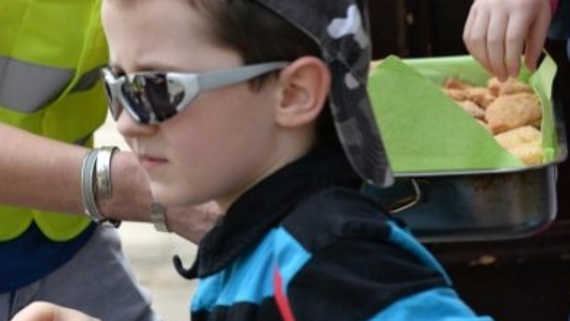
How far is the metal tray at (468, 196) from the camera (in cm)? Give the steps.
Edges: (378, 200), (557, 181)
True size ≈ 22.7 cm
Size in the image = √((557 − 378)² + (200 − 181)²) = 180 px
Focal length ≈ 1840 px
Distance from the camera = focal length × true size / size in the image = 1840 × 22.7 / 180 = 232.0 cm
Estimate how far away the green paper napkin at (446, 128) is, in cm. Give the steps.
Edges: (375, 117), (554, 112)
True size ≈ 22.9 cm
Size in the image = √((554 − 375)² + (117 − 112)²) = 179 px
Distance from the camera = focal length × true size / size in the image = 1840 × 22.9 / 179 = 235.4 cm
